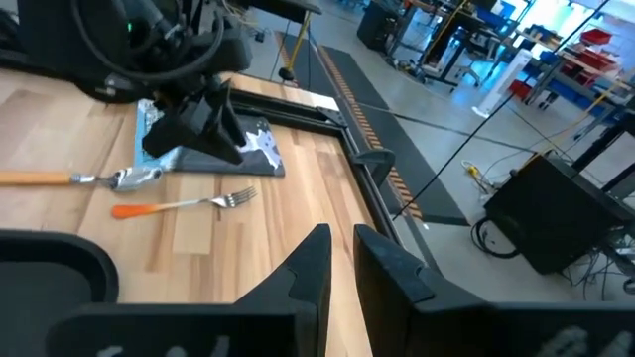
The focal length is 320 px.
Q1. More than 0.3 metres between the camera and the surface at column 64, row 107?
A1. yes

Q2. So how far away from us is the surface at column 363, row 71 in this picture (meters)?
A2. 3.85

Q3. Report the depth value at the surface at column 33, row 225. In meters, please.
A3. 0.32

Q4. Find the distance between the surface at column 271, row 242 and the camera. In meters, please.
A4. 0.42

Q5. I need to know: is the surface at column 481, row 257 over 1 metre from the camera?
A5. yes

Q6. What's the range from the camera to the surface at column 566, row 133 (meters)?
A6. 4.41

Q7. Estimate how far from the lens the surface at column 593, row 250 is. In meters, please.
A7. 1.93

